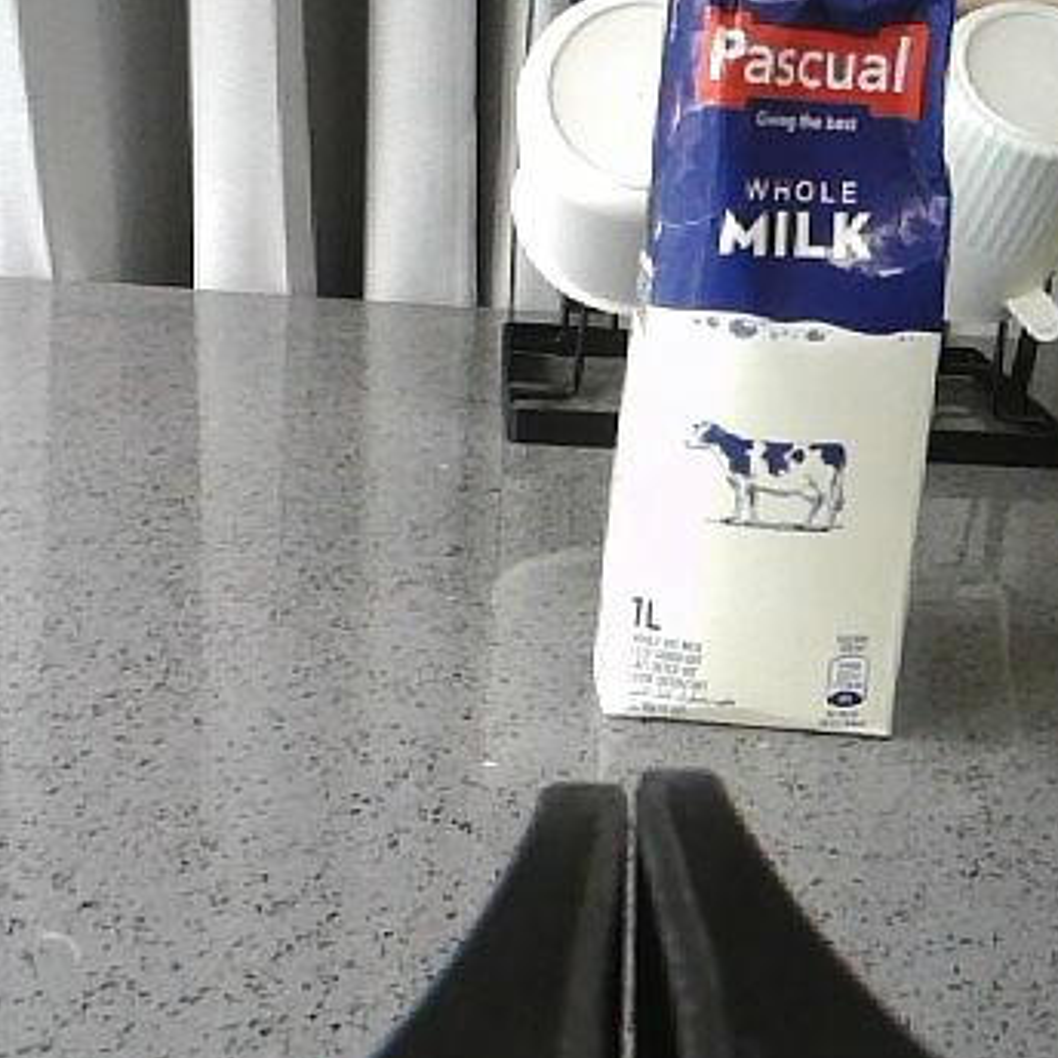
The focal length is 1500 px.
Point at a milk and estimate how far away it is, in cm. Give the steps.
Pixel: (773, 349)
Endpoints: (641, 289), (944, 323)
Size in pixels = sqrt((944 - 641)^2 + (323 - 289)^2) = 305 px
Physical size ≈ 6.9 cm
Depth = focal length * physical size / size in pixels = 1500 * 6.9 / 305 = 33.9 cm
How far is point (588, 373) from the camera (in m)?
0.663
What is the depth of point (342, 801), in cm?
33.5
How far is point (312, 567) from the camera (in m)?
0.451
